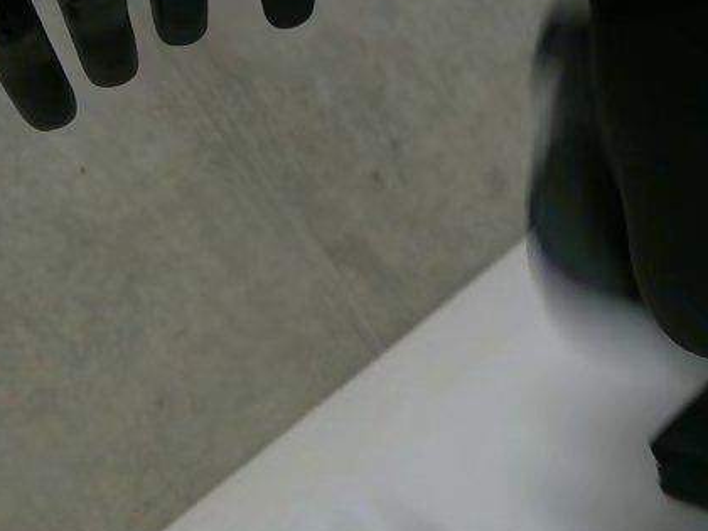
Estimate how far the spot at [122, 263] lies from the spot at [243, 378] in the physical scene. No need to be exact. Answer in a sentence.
The vector from the spot at [243, 378] to the spot at [122, 263] has a length of 16cm.
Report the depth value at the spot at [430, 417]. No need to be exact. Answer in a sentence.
The camera sees the spot at [430, 417] at a depth of 54cm.
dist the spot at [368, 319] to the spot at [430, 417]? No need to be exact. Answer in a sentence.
The vector from the spot at [368, 319] to the spot at [430, 417] has a length of 17cm.
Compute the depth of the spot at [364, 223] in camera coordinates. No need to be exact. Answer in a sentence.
Measured from the camera, the spot at [364, 223] is 68cm away.
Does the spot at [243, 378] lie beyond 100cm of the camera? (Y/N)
N
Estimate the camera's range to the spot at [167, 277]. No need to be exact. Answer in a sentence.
The image puts the spot at [167, 277] at a depth of 62cm.
